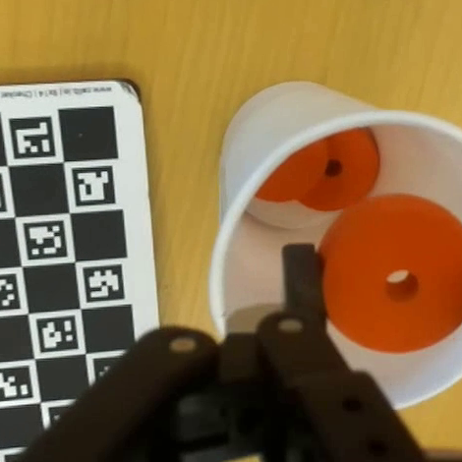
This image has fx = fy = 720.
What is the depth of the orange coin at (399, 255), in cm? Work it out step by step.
Real size: about 3.7 cm
Opposite edges: (393, 195), (409, 352)
Size in pixels = sqrt((409 - 393)^2 + (352 - 195)^2) = 158 px
Distance from the camera = focal length * real size / size in pixels = 720 * 3.7 / 158 = 16.9 cm
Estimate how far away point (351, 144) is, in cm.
27.1
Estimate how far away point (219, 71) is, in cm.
27.4
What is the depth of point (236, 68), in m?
0.275
